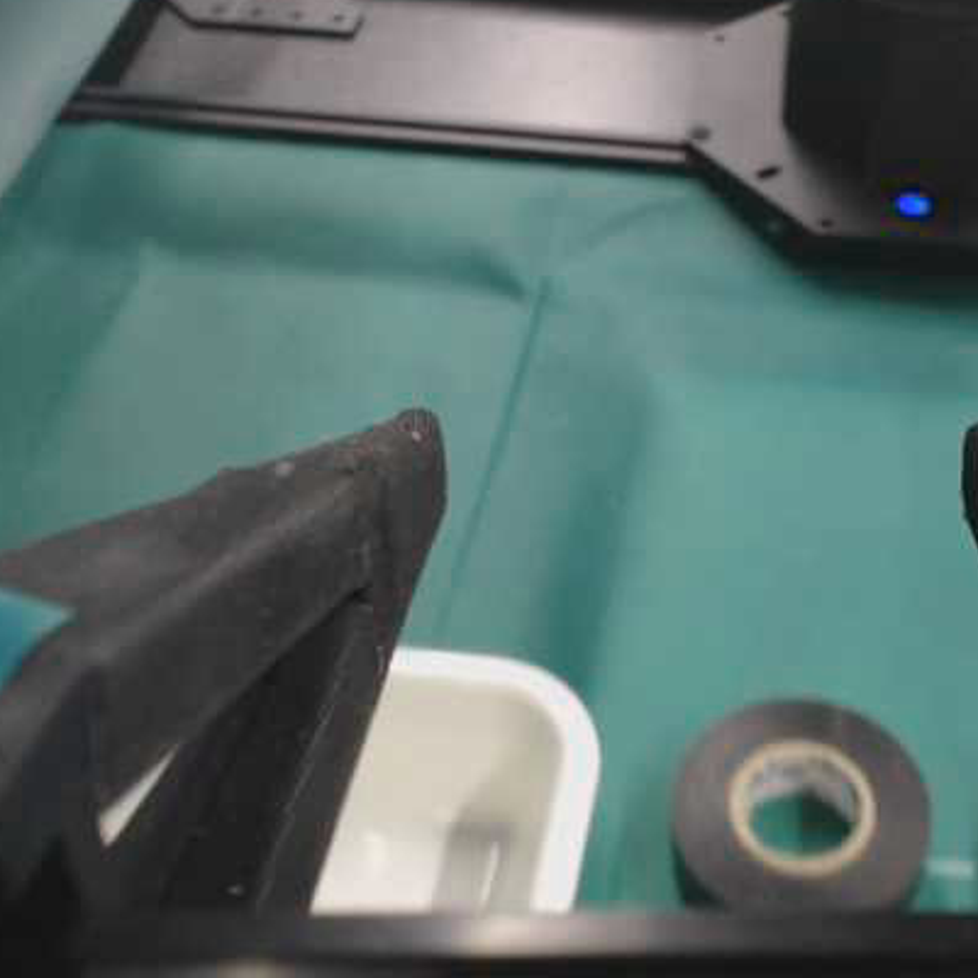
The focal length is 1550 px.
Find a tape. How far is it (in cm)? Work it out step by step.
Position in the image: (769, 752)
Edge pixels: (674, 804), (928, 804)
Size in the image = 928 - 674 = 254 px
True size ~ 6.6 cm
Distance = focal length * true size / size in the image = 1550 * 6.6 / 254 = 40.3 cm
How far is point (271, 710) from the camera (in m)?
0.127
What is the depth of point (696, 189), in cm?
64.8
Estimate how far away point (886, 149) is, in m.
0.614
